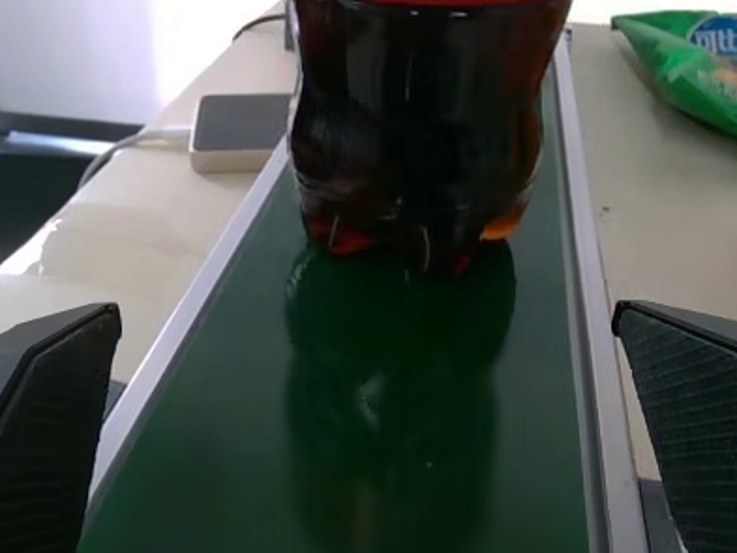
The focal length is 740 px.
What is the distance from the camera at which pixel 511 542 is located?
127mm

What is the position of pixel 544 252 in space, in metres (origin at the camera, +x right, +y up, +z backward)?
(0.046, 0.007, -0.199)

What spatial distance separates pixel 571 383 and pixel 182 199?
0.859ft

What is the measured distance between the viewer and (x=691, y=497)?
0.088 meters

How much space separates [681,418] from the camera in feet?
0.295

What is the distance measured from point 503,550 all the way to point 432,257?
0.259 ft

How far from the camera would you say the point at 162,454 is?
0.138m

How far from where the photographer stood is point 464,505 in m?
0.133

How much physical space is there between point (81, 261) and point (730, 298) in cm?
27.5

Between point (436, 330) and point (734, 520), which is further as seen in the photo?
point (436, 330)

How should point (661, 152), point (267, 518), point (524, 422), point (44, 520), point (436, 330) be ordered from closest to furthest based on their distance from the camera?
point (44, 520) < point (267, 518) < point (524, 422) < point (436, 330) < point (661, 152)

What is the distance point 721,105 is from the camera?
1.411ft

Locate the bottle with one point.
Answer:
(443, 25)

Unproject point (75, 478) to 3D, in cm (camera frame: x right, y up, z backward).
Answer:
(-3.3, -2.3, -8.2)

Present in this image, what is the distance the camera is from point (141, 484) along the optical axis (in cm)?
13.1

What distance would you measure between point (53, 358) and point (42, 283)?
0.254 m

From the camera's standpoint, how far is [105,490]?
0.129 m

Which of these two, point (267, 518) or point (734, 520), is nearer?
point (734, 520)
